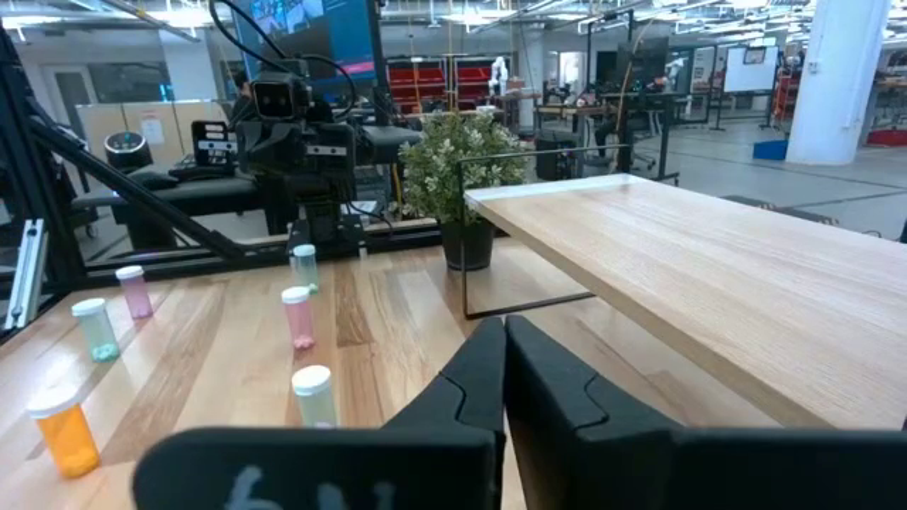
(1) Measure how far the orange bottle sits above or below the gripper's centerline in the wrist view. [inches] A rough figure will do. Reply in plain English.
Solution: Roughly 6 in down.
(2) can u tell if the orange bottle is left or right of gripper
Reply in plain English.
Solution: Left!
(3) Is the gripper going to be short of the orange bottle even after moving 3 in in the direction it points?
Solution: yes
